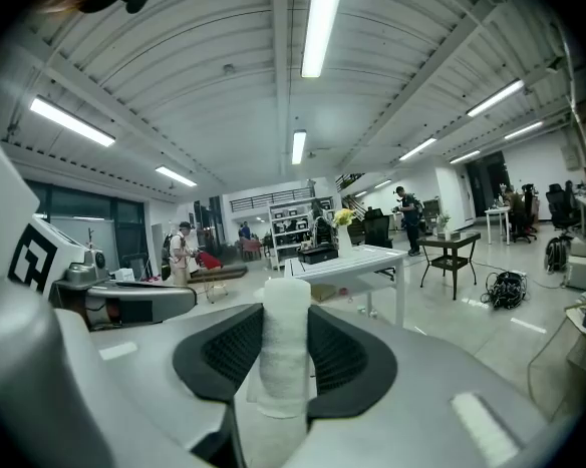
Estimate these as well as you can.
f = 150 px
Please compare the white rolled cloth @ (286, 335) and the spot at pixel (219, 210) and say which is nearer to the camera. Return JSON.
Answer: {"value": "white rolled cloth @ (286, 335)"}
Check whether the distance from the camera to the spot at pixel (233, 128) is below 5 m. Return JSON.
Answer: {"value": true}
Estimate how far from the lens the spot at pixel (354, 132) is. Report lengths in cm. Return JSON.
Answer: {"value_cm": 280.7}
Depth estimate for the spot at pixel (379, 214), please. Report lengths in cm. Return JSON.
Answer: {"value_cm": 247.4}
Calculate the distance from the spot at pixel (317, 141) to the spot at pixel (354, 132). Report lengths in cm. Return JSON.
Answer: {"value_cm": 84.2}
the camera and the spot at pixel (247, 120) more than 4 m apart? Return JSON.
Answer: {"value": false}
